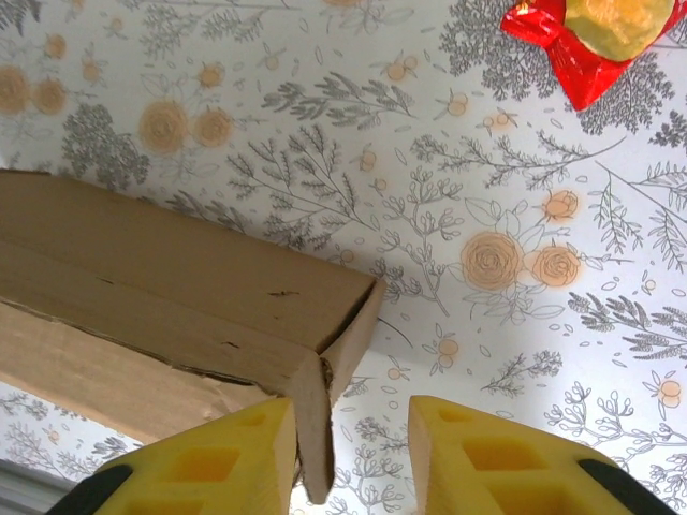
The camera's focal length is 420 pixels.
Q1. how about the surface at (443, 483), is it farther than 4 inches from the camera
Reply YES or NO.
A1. NO

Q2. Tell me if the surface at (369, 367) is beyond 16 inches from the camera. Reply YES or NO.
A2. NO

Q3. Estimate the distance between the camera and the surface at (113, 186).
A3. Depth: 13.0 inches.

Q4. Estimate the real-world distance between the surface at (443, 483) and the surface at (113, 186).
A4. That's roughly 13.7 inches.

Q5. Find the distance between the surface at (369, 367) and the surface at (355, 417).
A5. Approximately 1.6 inches.

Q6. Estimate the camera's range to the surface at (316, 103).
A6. Depth: 11.6 inches.

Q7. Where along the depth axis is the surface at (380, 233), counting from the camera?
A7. Close to 11.5 inches.

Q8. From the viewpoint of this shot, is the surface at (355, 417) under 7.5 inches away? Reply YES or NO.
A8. NO

